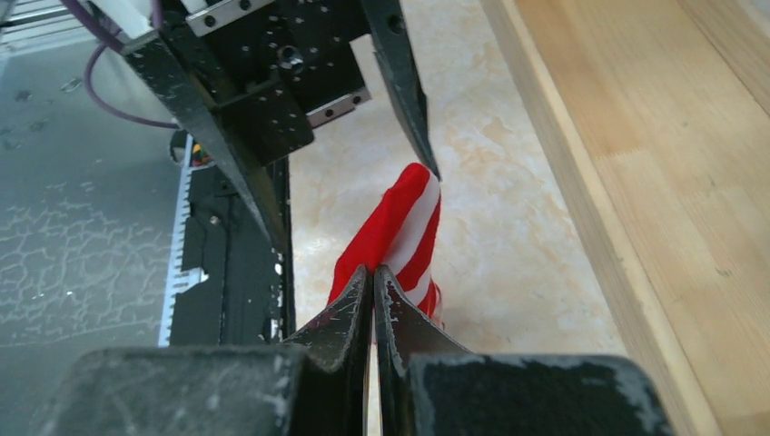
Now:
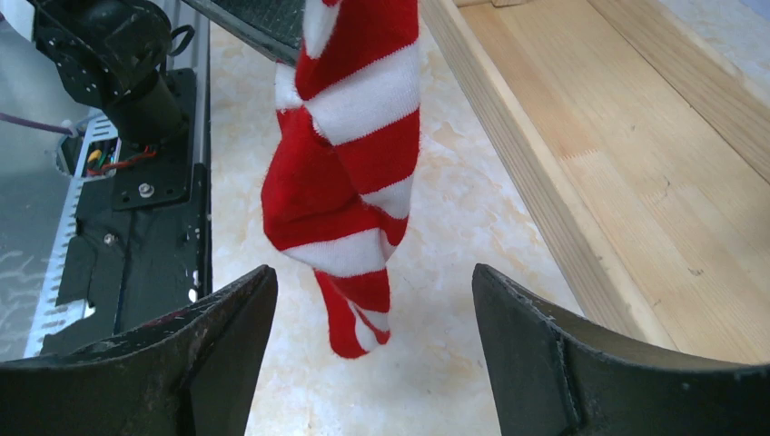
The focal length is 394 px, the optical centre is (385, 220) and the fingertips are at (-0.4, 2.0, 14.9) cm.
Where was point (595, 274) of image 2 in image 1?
[616, 272]
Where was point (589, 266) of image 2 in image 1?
[612, 264]
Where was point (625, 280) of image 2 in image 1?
[641, 280]
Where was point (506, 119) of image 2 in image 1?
[551, 121]
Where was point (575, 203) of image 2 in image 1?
[605, 205]
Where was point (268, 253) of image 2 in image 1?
[335, 237]
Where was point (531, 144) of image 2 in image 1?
[570, 147]
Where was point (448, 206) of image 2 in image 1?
[492, 199]
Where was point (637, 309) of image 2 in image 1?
[649, 306]
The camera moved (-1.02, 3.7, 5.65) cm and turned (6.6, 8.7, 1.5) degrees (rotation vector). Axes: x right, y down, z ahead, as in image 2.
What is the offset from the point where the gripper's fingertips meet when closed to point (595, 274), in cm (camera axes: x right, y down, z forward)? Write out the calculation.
Same point in image 1: (616, 272)
Lens distortion: small
Corrected for the turn = (616, 272) rotated by (-6.6, -8.7, -1.5) degrees = (547, 309)
Disparity in x = 547 - 595 = -48 px
Pixels from centre = 547 - 385 = 162 px
Depth = (focal length * move right - pixels from centre * move ahead) / disparity = (394 * (-1.02) - 162 * 5.65) / (-48) = (-401.88 - 915.3) / (-48) = -1317.18 / (-48) = 27.4 cm
Right of the camera = (x - centre x) * depth / focal length = (595 - 385) * 27.4 / 394 = 14.6 cm
Down from the camera = (y - centre y) * depth / focal length = (274 - 220) * 27.4 / 394 = 3.8 cm
Offset = (right, down, depth) - fingertips = (14.6, 3.8, 27.4) - (-0.4, 2.0, 14.9) = (15.0, 1.8, 12.5) cm
Between the fingers? no
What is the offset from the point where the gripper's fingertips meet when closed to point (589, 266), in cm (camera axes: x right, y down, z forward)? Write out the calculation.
Same point in image 1: (612, 264)
Lens distortion: small
Corrected for the turn = (612, 264) rotated by (-6.6, -8.7, -1.5) degrees = (543, 301)
Disparity in x = 543 - 589 = -46 px
Pixels from centre = 543 - 385 = 158 px
Depth = (focal length * move right - pixels from centre * move ahead) / disparity = (394 * (-1.02) - 158 * 5.65) / (-46) = (-401.88 - 892.7) / (-46) = -1294.58 / (-46) = 28.1 cm
Right of the camera = (x - centre x) * depth / focal length = (589 - 385) * 28.1 / 394 = 14.5 cm
Down from the camera = (y - centre y) * depth / focal length = (266 - 220) * 28.1 / 394 = 3.3 cm
Offset = (right, down, depth) - fingertips = (14.5, 3.3, 28.1) - (-0.4, 2.0, 14.9) = (14.9, 1.3, 13.2) cm
Between the fingers? no
